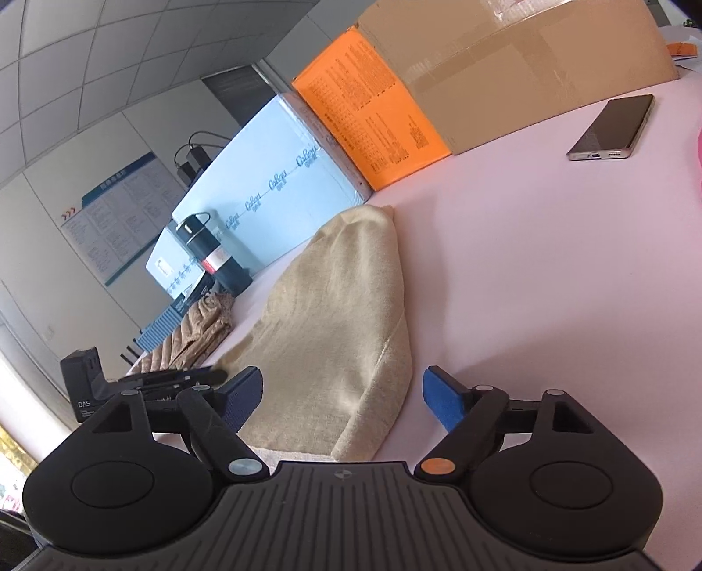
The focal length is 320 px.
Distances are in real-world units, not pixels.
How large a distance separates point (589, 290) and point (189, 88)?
4034mm

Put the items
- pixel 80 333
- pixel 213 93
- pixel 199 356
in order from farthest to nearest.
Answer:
pixel 213 93
pixel 80 333
pixel 199 356

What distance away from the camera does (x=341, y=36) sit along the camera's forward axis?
447mm

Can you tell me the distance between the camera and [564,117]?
32.3cm

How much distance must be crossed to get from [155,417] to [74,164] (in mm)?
3173

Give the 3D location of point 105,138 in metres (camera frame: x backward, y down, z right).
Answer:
(-2.194, -1.434, -2.182)

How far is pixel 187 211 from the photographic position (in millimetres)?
779

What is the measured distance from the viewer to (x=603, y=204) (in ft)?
0.565

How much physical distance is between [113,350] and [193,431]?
8.664ft

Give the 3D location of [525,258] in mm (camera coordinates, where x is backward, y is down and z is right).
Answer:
(-197, -24, 125)

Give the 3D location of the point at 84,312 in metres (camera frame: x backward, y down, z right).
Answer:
(-1.937, 0.142, -1.958)

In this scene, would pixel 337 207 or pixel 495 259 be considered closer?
pixel 495 259

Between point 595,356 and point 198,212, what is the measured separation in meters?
0.847

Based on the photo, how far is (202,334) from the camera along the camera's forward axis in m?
0.551

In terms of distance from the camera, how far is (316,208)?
66.3 cm

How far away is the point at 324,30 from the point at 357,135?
151.90 inches

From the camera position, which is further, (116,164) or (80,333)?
(116,164)

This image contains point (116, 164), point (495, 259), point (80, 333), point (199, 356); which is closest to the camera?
point (495, 259)

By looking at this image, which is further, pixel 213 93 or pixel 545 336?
pixel 213 93

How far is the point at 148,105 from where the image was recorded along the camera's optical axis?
2.520 meters

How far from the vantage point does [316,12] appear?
2928 millimetres

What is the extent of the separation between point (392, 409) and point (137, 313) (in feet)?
8.733

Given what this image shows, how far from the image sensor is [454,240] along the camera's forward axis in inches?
11.15
